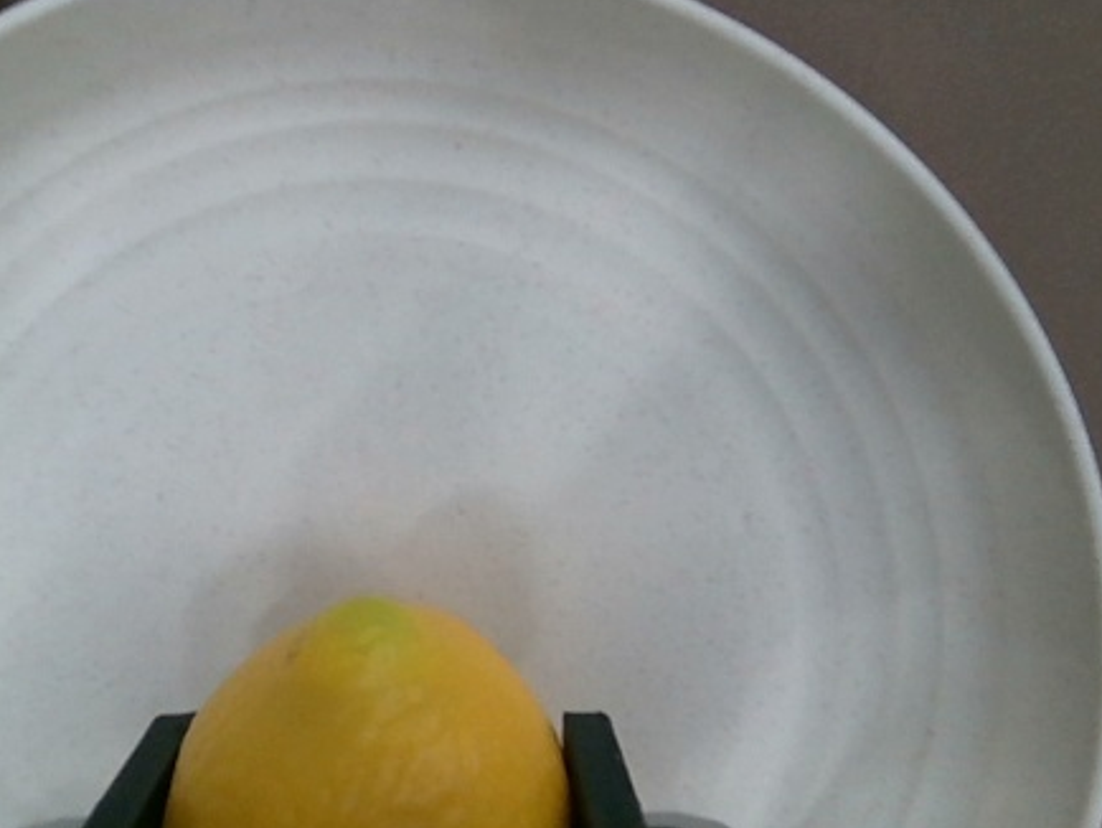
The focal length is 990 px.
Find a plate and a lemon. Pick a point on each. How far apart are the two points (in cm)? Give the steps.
Plate: at (283, 273), depth ≈ 15.6 cm
Lemon: at (369, 814), depth ≈ 11.5 cm
Difference in the image plane ≈ 7.1 cm
Depth difference = 15.6 - 11.5 = 4.1 cm
Straight-line distance = √(difference in the image plane² + depth difference²) = √(7.1² + 4.1²) = 8.2 cm
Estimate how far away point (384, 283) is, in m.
0.156
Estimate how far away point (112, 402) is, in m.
0.157
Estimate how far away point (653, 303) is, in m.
0.155
